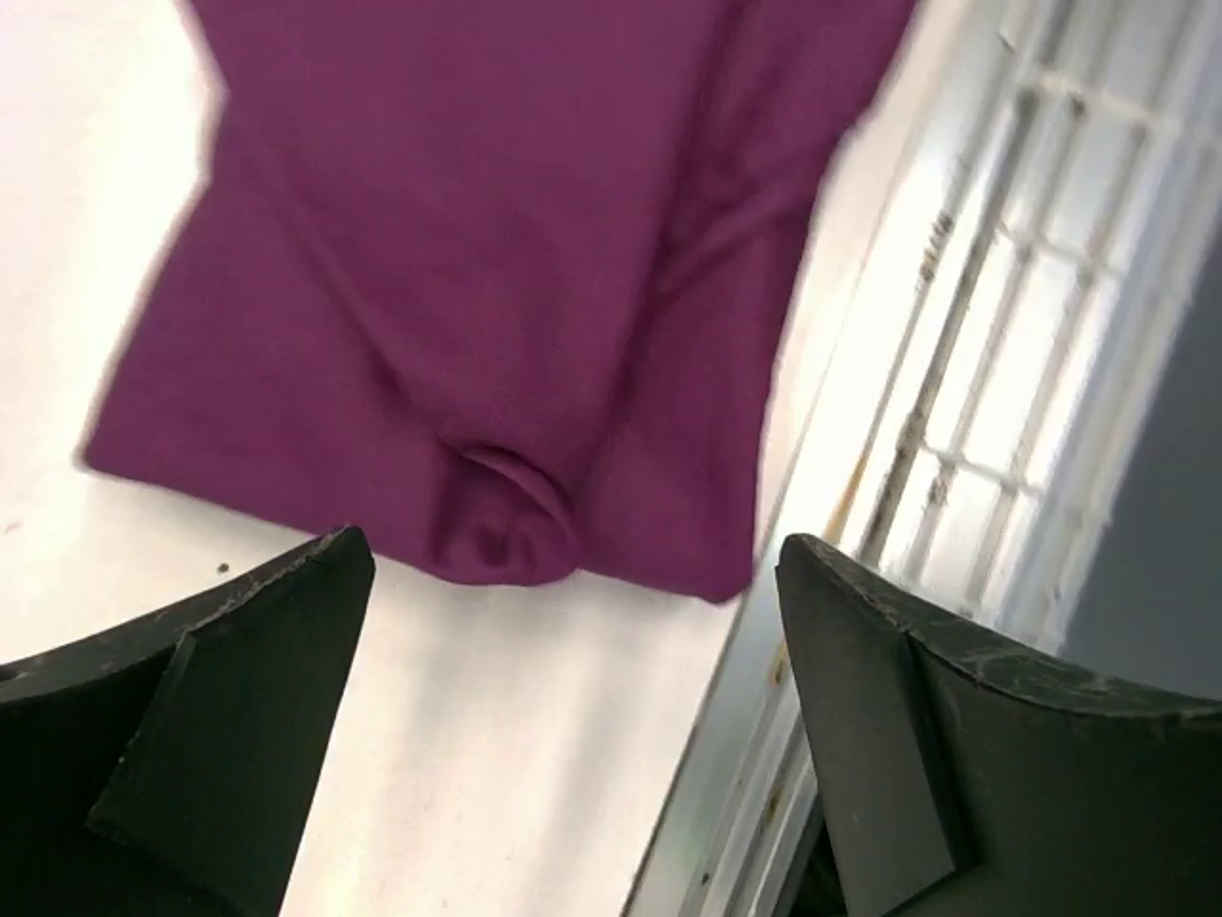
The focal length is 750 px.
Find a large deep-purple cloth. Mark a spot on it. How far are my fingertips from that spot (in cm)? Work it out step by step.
Where the fingertips would meet: pixel (569, 550), depth ≈ 14.9 cm
Large deep-purple cloth: pixel (464, 316), depth ≈ 22.0 cm
Forward = object depth − fingertip depth = 22.0 − 14.9 = 7.1 cm
Right of the fingertips ≈ -3.3 cm
Down from the fingertips ≈ -6.1 cm
Distance = √(forward² + right² + down²) = √(7.1² + (-3.3)² + (-6.1)²) = 9.9 cm
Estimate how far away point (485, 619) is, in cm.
28.5
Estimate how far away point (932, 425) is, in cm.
30.5
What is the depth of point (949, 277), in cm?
30.2
